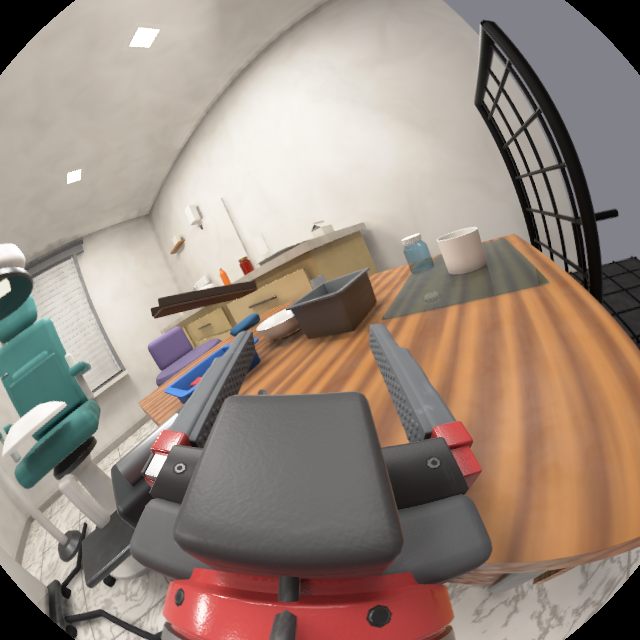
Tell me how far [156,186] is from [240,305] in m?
2.85

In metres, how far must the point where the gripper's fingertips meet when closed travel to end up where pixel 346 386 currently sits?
0.17

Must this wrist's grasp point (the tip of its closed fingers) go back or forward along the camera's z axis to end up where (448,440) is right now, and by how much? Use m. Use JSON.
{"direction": "back", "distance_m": 0.103}

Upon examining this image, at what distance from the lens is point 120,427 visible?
2.40m

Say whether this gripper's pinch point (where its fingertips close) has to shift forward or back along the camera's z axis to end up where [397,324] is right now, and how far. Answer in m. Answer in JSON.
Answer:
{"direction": "forward", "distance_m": 0.257}

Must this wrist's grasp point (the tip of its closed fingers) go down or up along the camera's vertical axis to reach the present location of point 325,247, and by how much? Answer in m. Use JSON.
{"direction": "up", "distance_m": 0.399}

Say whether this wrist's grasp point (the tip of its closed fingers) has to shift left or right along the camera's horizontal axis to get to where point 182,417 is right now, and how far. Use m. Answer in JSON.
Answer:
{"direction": "left", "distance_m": 0.050}

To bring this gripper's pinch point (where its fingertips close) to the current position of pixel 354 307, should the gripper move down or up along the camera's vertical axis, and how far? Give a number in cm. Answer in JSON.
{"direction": "up", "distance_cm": 3.9}

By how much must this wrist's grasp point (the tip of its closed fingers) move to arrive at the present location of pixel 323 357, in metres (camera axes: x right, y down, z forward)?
(0.012, 0.055, 0.271)

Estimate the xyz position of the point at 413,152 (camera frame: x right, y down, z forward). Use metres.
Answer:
(0.608, -1.090, 1.237)

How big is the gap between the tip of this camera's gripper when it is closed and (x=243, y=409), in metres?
0.12

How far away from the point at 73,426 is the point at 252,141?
2.49m

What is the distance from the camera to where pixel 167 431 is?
71 millimetres

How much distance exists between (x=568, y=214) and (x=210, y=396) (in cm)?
191.5

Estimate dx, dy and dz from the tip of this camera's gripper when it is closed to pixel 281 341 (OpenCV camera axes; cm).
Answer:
(-10.0, 4.6, 49.1)

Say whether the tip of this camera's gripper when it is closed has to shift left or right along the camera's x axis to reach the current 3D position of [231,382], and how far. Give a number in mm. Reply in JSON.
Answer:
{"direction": "left", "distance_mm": 40}

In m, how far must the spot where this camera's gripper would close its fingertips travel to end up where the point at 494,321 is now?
0.27

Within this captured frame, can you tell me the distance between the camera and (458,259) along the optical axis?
483mm

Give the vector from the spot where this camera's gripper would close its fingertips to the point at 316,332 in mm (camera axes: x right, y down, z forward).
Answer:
(-2, 15, 375)

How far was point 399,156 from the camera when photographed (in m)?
1.30
